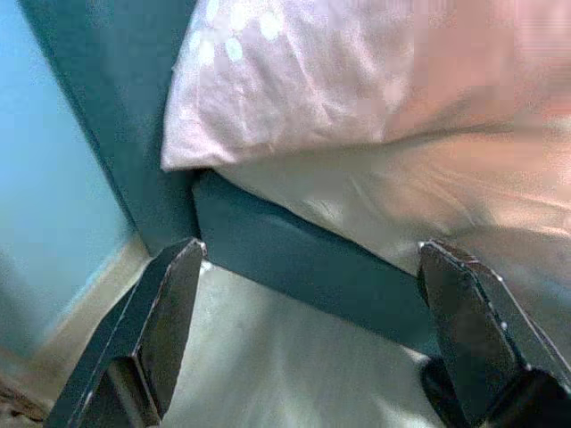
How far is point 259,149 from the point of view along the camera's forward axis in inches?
13.21

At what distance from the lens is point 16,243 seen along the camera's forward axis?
1.401 feet

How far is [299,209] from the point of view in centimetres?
44.9

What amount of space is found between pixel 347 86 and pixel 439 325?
20.4 cm

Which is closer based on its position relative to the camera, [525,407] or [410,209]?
[525,407]

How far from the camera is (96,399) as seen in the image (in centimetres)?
6.2

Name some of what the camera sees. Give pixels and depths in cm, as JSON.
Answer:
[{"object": "pillow", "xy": [295, 80], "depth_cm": 26.6}]

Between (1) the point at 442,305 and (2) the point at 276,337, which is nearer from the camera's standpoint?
(1) the point at 442,305

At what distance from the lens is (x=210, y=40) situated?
0.912 ft

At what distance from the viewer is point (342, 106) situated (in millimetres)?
271

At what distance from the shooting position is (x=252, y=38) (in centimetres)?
25.9

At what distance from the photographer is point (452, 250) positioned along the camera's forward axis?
9.9 cm

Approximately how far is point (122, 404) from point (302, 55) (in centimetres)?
24.3

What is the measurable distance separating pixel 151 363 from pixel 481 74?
237 mm

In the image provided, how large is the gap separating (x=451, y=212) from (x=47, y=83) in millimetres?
421

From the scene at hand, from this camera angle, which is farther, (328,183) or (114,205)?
(114,205)

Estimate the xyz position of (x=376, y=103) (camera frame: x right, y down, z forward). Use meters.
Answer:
(0.065, -0.079, 0.263)

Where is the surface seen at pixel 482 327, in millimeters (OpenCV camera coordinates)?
(42, 24, 77)
